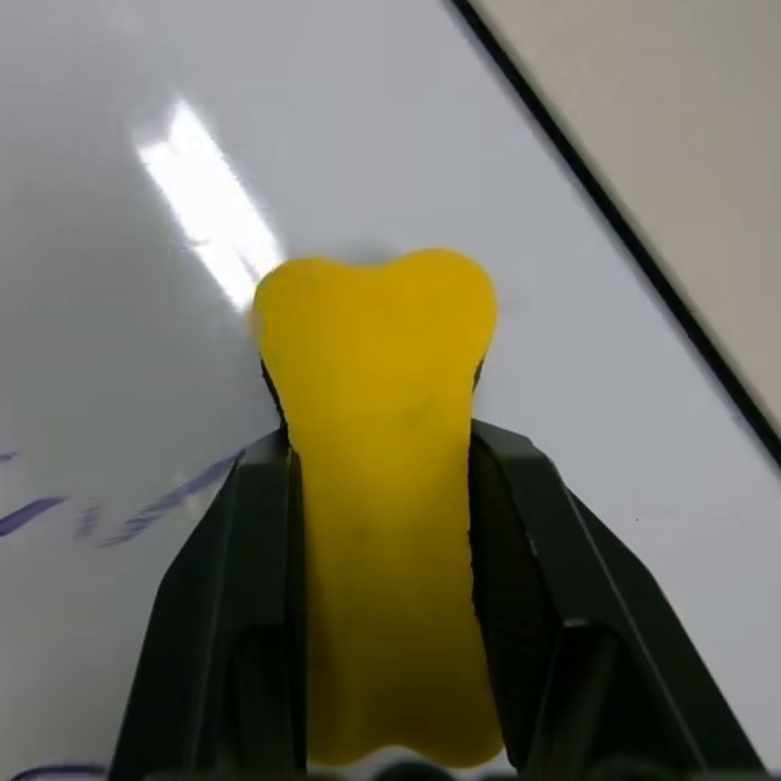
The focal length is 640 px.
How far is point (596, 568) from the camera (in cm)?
6.6
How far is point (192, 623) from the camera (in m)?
0.06
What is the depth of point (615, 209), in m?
0.12
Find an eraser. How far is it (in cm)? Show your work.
Position in the image: (373, 490)
Endpoints: (374, 266), (379, 748)
Size in the image = √((379 − 374)² + (748 − 266)²) = 482 px
True size ≈ 6.3 cm
Depth = focal length × true size ÷ size in the image = 640 × 6.3 ÷ 482 = 8.4 cm
